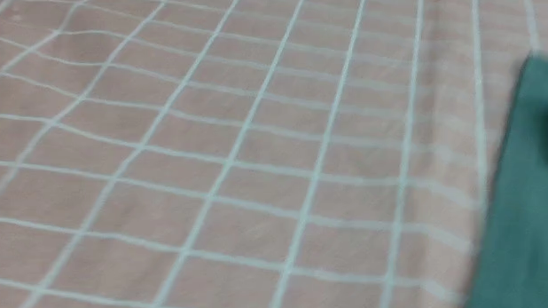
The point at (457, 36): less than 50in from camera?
yes

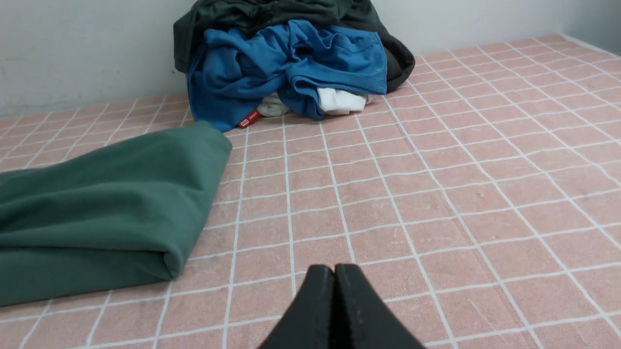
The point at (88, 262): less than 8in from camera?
no

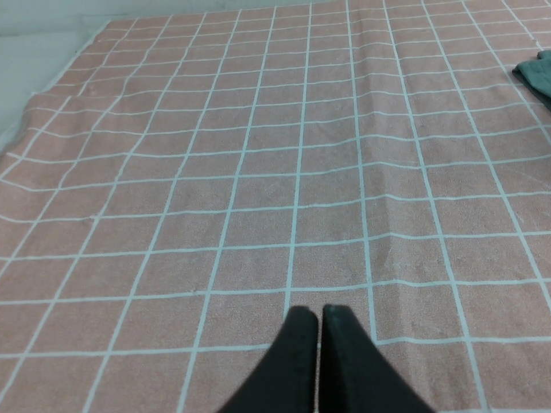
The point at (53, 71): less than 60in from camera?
yes

